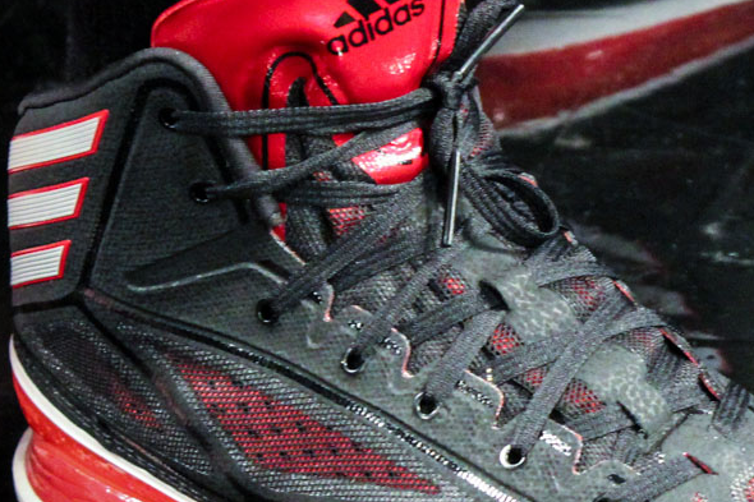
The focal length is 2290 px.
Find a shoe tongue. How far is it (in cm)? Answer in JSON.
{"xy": [334, 22], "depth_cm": 63.6}
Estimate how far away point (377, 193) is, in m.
0.657
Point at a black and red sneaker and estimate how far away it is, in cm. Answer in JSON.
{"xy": [460, 417], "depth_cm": 65.7}
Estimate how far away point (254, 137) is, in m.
0.652
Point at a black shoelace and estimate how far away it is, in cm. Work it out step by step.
Location: (442, 247)
Endpoints: (289, 106), (697, 477)
Size in the image = sqrt((697 - 289)^2 + (477 - 106)^2) = 551 px
Real size: about 15.8 cm
Distance from the camera = focal length * real size / size in the image = 2290 * 15.8 / 551 = 65.7 cm
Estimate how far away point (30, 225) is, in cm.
69.2
